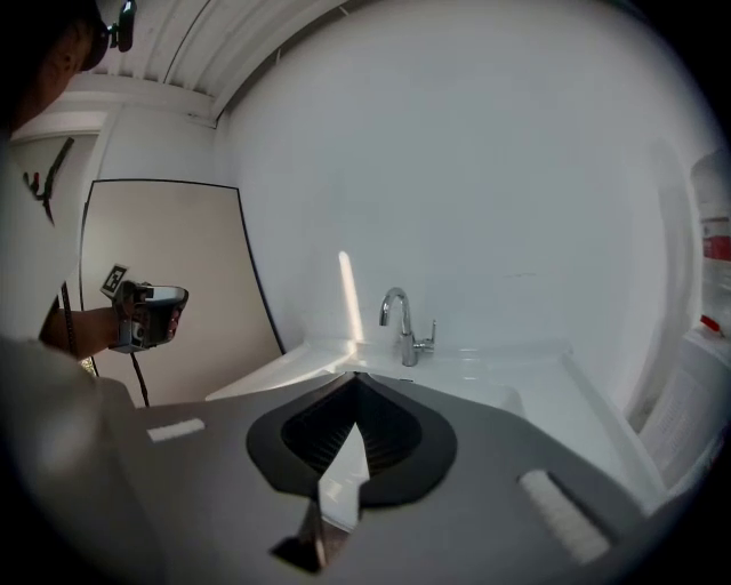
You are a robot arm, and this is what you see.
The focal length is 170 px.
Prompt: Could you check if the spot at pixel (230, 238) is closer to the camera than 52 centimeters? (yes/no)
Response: No

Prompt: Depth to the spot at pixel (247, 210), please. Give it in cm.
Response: 91.4

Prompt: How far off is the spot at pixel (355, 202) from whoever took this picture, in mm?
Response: 587

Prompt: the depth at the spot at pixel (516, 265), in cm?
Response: 39.2

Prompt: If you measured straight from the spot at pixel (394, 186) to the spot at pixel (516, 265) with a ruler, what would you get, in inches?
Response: 17.5

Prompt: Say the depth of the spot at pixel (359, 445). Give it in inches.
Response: 11.1

